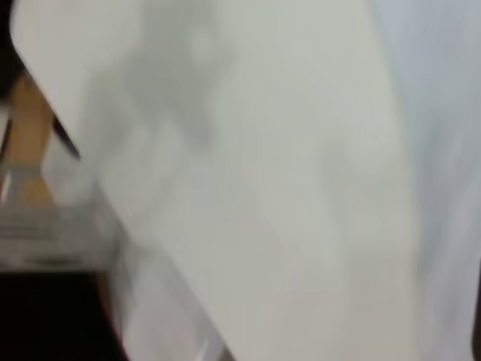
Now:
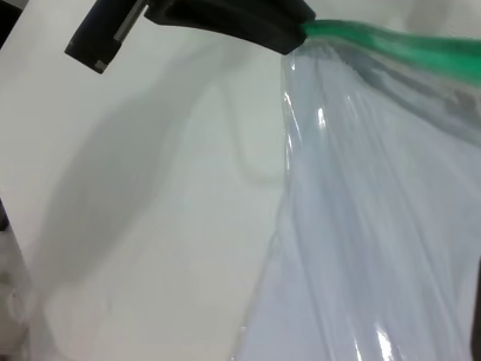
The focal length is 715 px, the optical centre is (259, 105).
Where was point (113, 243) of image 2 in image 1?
[162, 139]
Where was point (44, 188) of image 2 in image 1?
[92, 101]
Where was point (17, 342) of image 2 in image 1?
[112, 256]
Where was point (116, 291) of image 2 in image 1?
[172, 183]
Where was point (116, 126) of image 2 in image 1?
[145, 29]
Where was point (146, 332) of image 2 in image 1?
[205, 213]
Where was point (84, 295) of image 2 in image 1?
[145, 192]
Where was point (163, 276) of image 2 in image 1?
[211, 160]
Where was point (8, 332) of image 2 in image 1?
[102, 248]
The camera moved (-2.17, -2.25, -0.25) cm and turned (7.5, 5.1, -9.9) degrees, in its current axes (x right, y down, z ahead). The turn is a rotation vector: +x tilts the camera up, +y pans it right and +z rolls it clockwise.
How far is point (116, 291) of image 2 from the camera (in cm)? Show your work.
Match in image 1: (172, 183)
Lens distortion: small
Corrected for the turn = (172, 183) rotated by (-7.5, -5.1, 9.9) degrees = (83, 259)
Disparity in x = 83 − 116 = -33 px
Pixels from centre = 83 − 259 = -176 px
Depth = (focal length × move right − pixels from centre × move ahead) / disparity = (715 × (-2.17) − (-176) × (-0.25)) / (-33) = (-1551.55 − 44) / (-33) = -1595.55 / (-33) = 48.4 cm
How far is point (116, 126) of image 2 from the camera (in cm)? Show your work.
Match in image 1: (145, 29)
Lens distortion: small
Corrected for the turn = (145, 29) rotated by (-7.5, -5.1, 9.9) degrees = (87, 98)
Disparity in x = 87 − 116 = -29 px
Pixels from centre = 87 − 259 = -172 px
Depth = (focal length × move right − pixels from centre × move ahead) / disparity = (715 × (-2.17) − (-172) × (-0.25)) / (-29) = (-1551.55 − 43) / (-29) = -1594.55 / (-29) = 55.0 cm
